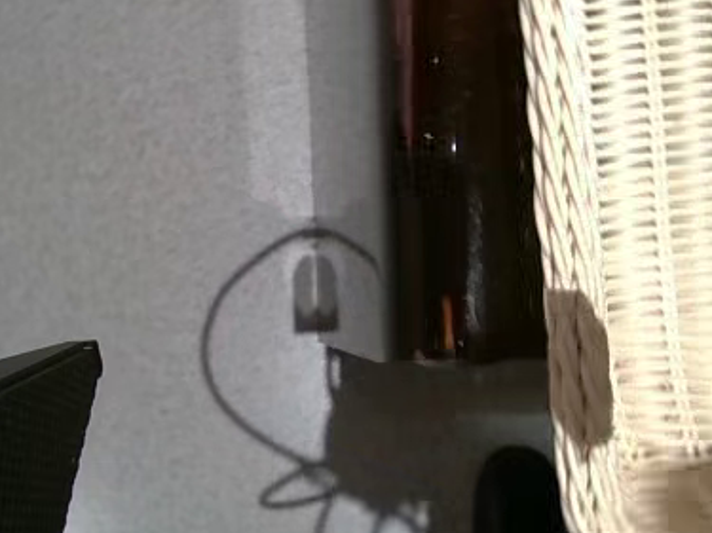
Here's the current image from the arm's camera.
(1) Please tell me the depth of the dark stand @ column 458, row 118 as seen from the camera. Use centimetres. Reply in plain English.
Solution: The distance from the camera to the dark stand @ column 458, row 118 is 25cm.
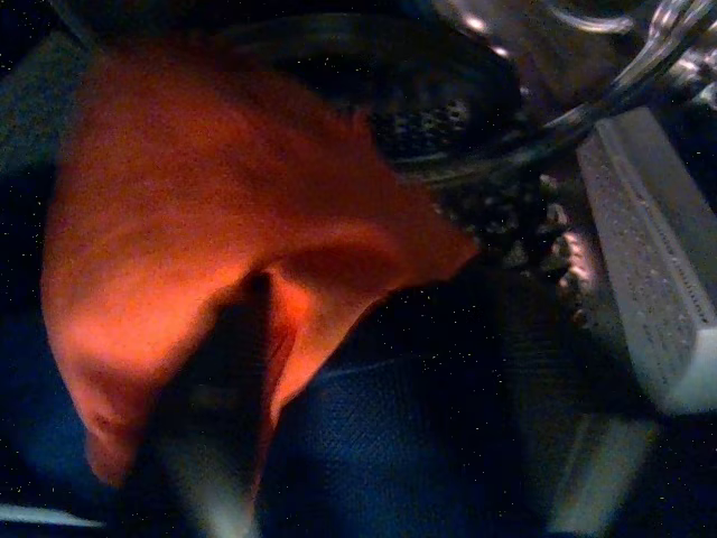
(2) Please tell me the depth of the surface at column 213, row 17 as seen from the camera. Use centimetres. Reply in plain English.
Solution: The distance from the camera to the surface at column 213, row 17 is 33cm.
